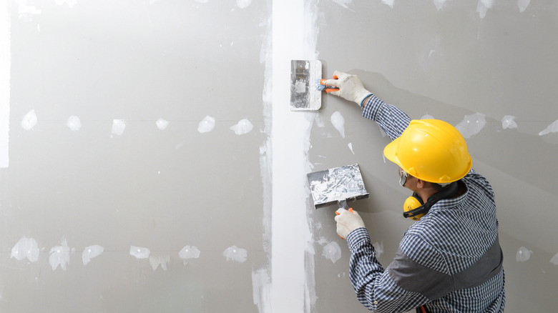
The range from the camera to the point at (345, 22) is 1.70 meters.
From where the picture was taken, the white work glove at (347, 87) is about 1.66 meters away.
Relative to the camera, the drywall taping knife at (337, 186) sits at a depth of 1.66 meters.
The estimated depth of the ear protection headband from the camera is 1.41 meters.
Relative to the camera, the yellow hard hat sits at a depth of 1.35 meters.
